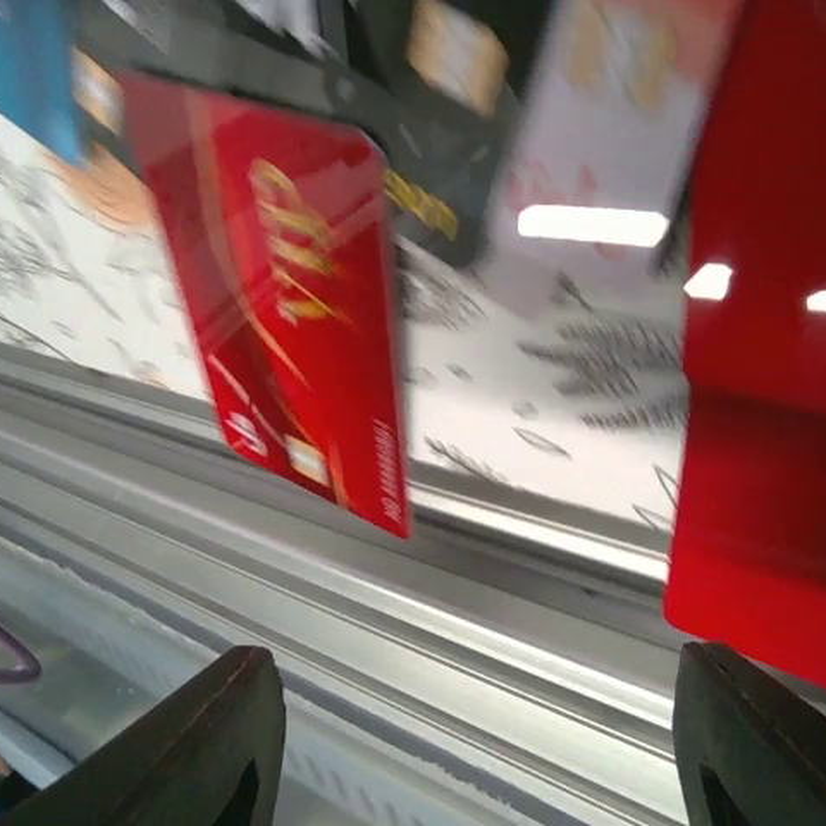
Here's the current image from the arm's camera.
[request] How far vertically does the propped-up red card at column 264, row 176 sit from the gripper's forward line, in the gripper's own frame? No need to be exact.
[reply] 56 mm up
[request] In gripper-forward terms, how far away is the propped-up red card at column 264, row 176 from the tips? No need to be exact.
[reply] About 48 mm
[request] Relative to the gripper, how far over to the left or right is the propped-up red card at column 264, row 176? No need to be exact.
[reply] 36 mm left
